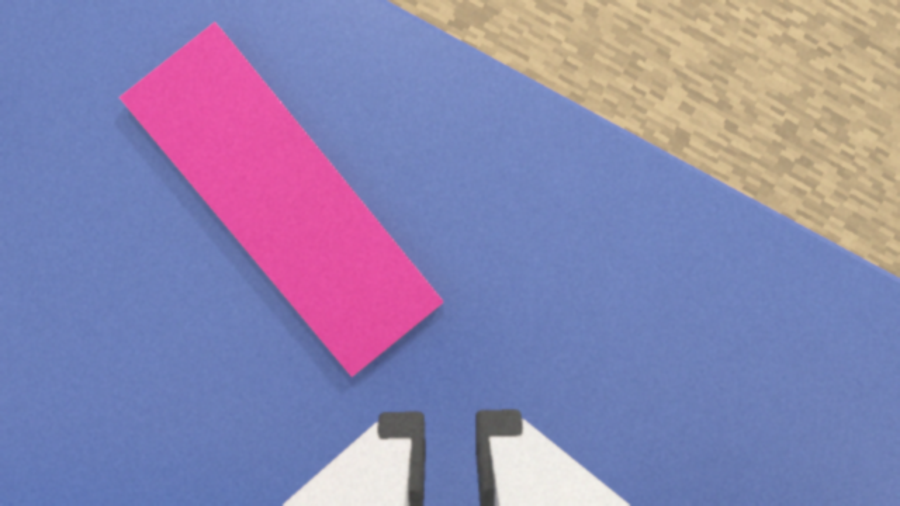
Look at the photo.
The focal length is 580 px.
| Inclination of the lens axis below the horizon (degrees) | 87 deg |
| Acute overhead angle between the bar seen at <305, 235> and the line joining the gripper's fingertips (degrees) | 52 deg |
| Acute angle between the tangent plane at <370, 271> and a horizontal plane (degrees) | 0 deg |
